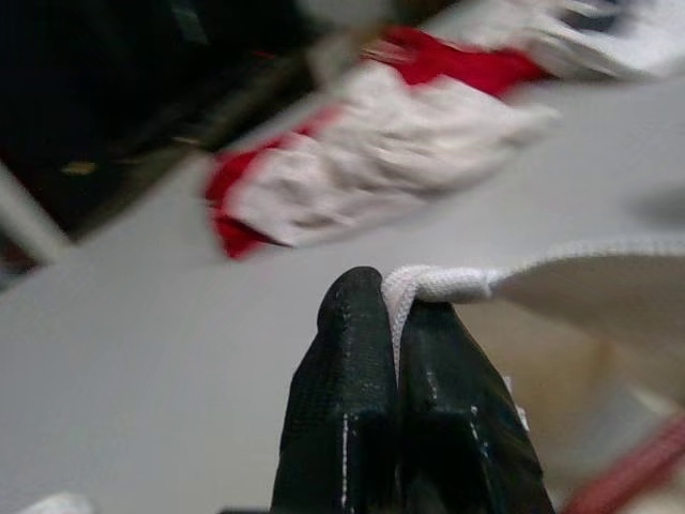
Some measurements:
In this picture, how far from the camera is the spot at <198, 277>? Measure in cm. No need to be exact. I'd say 47 centimeters.
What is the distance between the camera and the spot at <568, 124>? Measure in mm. Around 430 millimeters.
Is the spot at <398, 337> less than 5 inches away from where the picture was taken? Yep.
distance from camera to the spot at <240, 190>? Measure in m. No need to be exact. About 0.46 meters.
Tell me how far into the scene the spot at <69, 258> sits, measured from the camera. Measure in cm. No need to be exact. Roughly 81 centimeters.
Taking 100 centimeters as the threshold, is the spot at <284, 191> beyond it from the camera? Nope.
